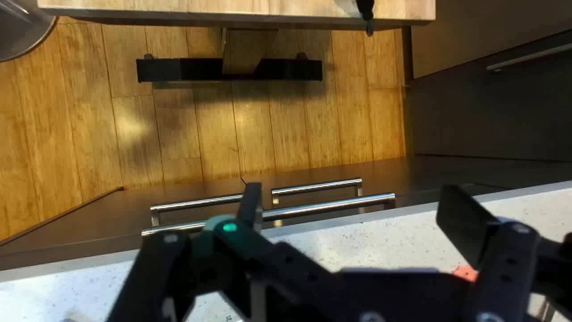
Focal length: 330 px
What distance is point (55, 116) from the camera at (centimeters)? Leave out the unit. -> 122.4
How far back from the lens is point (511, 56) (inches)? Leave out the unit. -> 34.7
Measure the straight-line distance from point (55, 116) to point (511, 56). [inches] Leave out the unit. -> 59.5
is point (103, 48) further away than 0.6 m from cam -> Yes.
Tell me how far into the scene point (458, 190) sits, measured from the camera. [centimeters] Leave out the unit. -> 14.8
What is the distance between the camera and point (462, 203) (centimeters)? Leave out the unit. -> 13.9
